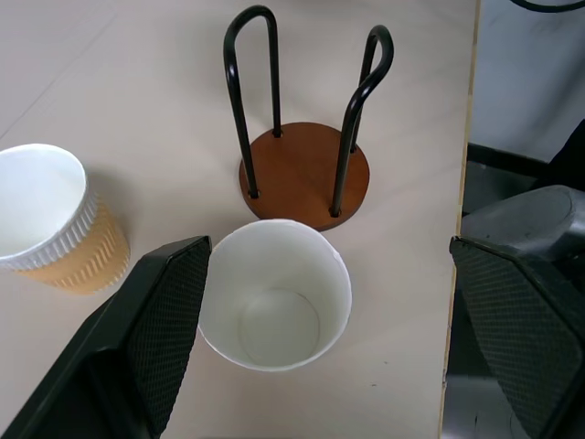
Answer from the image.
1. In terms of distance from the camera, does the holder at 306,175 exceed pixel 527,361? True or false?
true
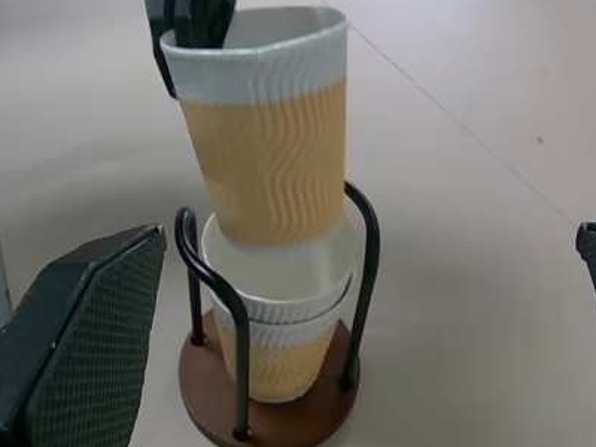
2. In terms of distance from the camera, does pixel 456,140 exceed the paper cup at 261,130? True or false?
true
